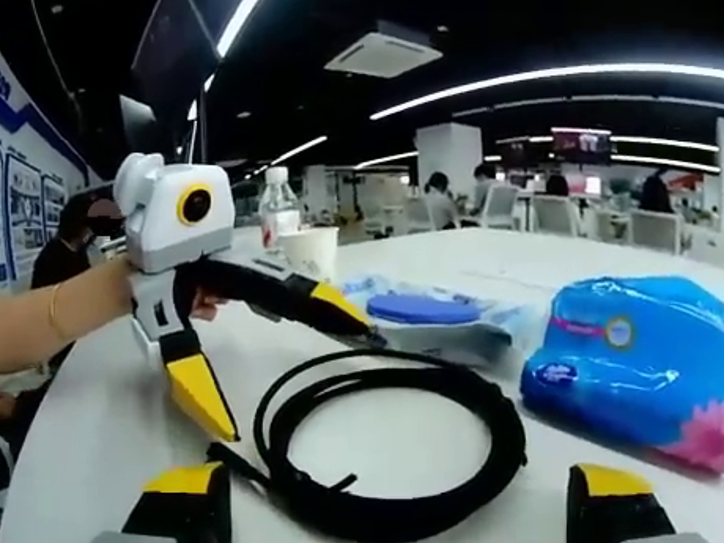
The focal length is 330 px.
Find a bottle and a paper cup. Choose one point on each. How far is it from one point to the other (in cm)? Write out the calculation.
Bottle: at (279, 205), depth: about 42.4 cm
Paper cup: at (310, 249), depth: about 37.8 cm
Offset in the image plane: about 9.8 cm
Depth offset = 42.4 - 37.8 = 4.6 cm
Total distance = sqrt(offset in the image plane^2 + depth offset^2) = sqrt(9.8^2 + 4.6^2) = 10.8 cm
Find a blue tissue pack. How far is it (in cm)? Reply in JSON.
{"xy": [639, 362], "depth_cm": 13.2}
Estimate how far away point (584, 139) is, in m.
2.39
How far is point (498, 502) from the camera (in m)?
0.12
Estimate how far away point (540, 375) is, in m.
0.16
